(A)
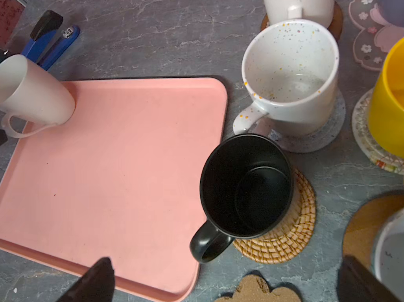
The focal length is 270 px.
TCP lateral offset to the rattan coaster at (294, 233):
right by 8.0 centimetres
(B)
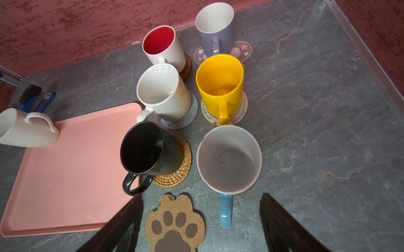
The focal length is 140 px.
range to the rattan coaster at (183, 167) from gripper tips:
21.4 centimetres
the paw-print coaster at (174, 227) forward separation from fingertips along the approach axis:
9.4 centimetres
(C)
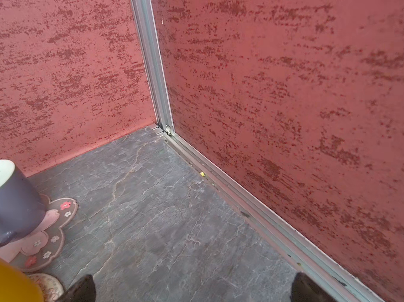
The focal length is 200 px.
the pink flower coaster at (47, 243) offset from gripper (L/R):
left by 20.5 centimetres
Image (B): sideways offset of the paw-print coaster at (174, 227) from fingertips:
left by 4.4 centimetres
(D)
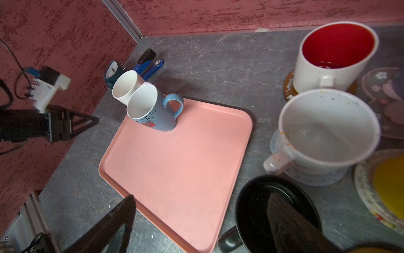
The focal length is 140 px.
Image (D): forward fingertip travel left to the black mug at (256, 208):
8.4 centimetres
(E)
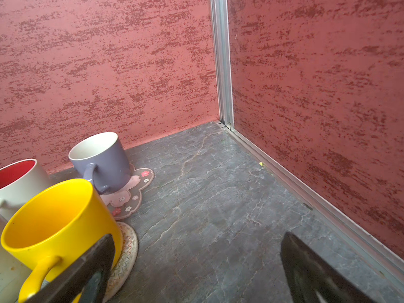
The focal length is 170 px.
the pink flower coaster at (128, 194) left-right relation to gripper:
left
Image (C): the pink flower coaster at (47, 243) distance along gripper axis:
15.8 centimetres
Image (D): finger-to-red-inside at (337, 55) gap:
31.5 centimetres
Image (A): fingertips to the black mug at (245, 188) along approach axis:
18.1 centimetres
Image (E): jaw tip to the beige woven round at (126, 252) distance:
18.1 centimetres
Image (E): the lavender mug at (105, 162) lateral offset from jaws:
left by 15.1 centimetres
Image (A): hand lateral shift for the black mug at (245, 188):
right by 3.0 centimetres
